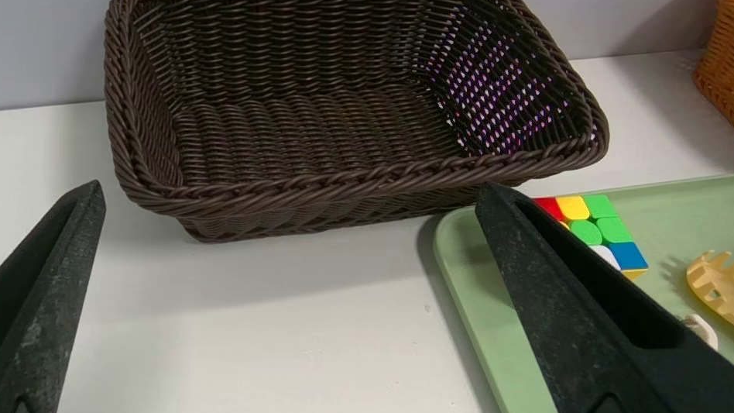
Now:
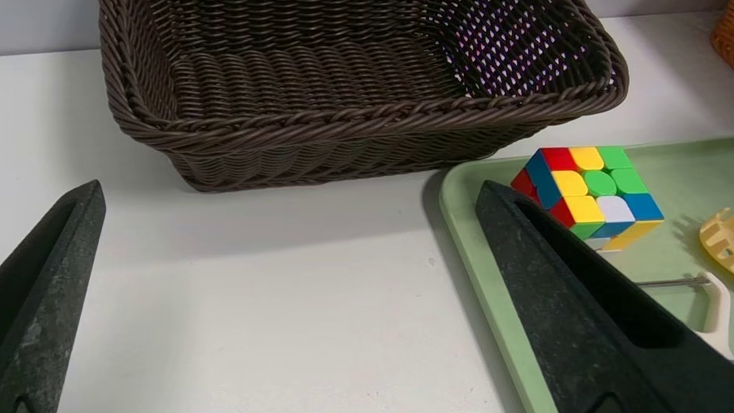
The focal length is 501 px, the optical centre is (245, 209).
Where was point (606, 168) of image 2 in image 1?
[592, 217]
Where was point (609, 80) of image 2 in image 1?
[591, 135]
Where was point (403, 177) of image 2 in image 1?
[398, 224]
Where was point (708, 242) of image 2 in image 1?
[695, 284]
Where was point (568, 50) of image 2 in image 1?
[552, 104]
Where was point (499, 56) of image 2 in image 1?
[488, 105]
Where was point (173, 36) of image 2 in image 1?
[175, 90]
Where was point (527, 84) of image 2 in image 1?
[515, 134]
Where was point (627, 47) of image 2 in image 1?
[611, 90]
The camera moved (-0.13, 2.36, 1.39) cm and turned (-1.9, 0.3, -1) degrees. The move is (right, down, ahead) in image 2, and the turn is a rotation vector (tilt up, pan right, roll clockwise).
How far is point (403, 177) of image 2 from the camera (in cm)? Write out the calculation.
In image 1: (398, 224)
Lens distortion: small
Without the rotation = (398, 224) rotated by (1.9, -0.3, 1) degrees = (395, 210)
Parallax in y = 210 − 177 = 33 px
Pixels from centre = 210 − 209 = 1 px
Depth = (focal length × move down − pixels from centre × move ahead) / parallax = (501 × 2.36 − 1 × 1.39) / 33 = (1182.36 − 1.39) / 33 = 1180.97 / 33 = 35.8 cm
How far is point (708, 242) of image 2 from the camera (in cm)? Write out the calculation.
In image 1: (695, 284)
Lens distortion: small
Without the rotation = (695, 284) rotated by (1.9, -0.3, 1) degrees = (687, 275)
Parallax in y = 275 − 242 = 33 px
Pixels from centre = 275 − 209 = 66 px
Depth = (focal length × move down − pixels from centre × move ahead) / parallax = (501 × 2.36 − 66 × 1.39) / 33 = (1182.36 − 91.74) / 33 = 1090.62 / 33 = 33.0 cm
